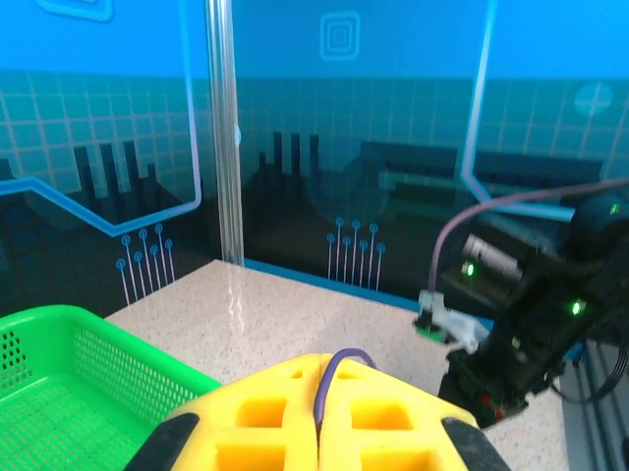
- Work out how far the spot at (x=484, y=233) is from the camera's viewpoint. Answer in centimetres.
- 31.5 centimeters
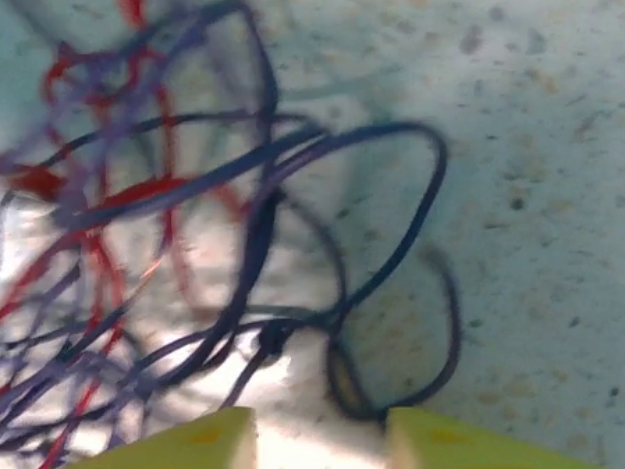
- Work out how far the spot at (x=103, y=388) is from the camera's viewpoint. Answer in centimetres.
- 12.5 centimeters
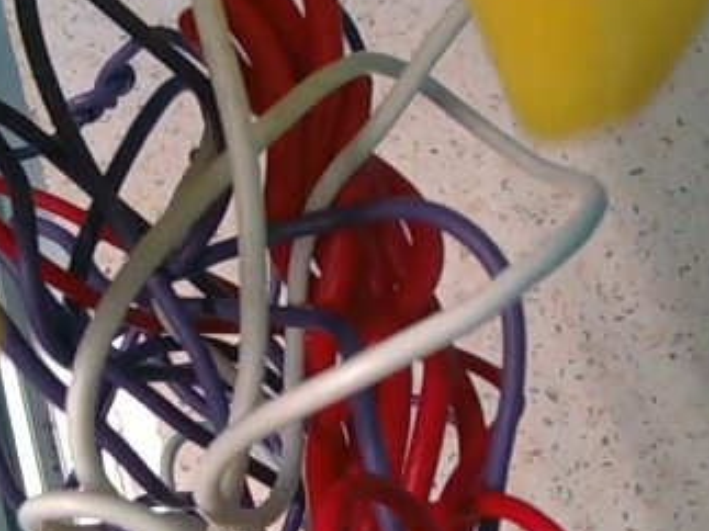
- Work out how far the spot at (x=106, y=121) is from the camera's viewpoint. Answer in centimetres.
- 31.0 centimeters
